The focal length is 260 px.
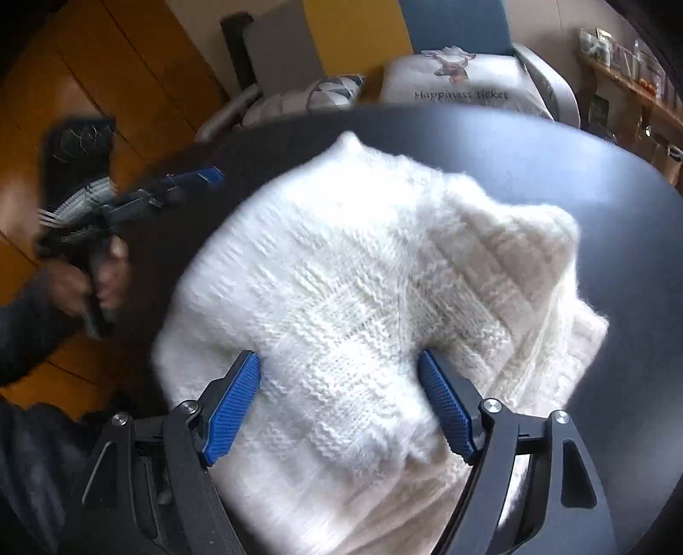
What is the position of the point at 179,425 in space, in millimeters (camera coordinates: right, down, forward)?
(-48, 43, 62)

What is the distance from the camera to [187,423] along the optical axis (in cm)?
6.4

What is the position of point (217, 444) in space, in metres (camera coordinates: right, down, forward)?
(-0.038, 0.051, 0.066)

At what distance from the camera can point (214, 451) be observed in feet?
0.204

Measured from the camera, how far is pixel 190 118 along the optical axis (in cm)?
117.4

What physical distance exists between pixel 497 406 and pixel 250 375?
3.94 inches

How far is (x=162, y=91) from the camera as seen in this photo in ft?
3.097

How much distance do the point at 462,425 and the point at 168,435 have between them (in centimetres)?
9.1

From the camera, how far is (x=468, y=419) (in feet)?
0.222

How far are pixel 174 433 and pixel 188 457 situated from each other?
0.011 m

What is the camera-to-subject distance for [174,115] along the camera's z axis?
42.48 inches

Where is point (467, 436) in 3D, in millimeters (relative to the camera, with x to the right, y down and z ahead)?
(40, 46, 63)

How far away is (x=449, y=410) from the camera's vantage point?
7.9 centimetres

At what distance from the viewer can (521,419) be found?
64 mm

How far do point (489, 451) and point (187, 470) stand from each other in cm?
8.0

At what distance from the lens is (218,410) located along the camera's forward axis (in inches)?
2.95
